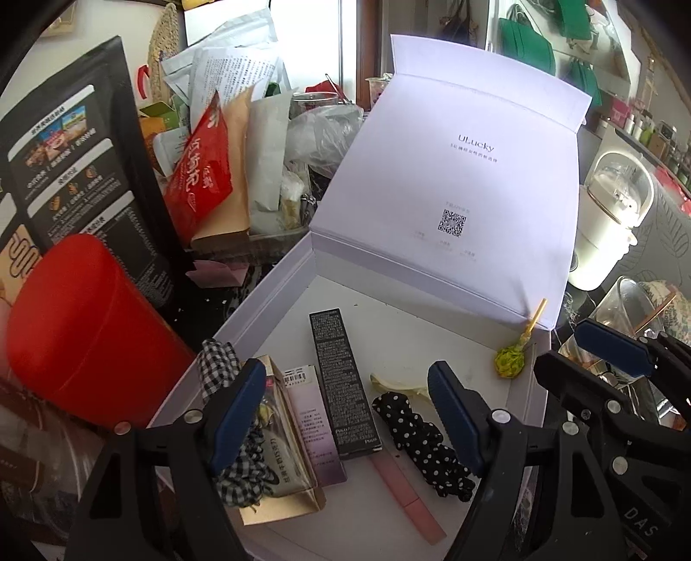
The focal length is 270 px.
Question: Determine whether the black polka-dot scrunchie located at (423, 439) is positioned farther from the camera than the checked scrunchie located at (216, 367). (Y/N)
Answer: Y.

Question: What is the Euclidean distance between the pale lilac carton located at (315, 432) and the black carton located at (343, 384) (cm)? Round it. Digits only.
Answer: 4

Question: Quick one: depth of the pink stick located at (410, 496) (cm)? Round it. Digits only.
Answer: 14

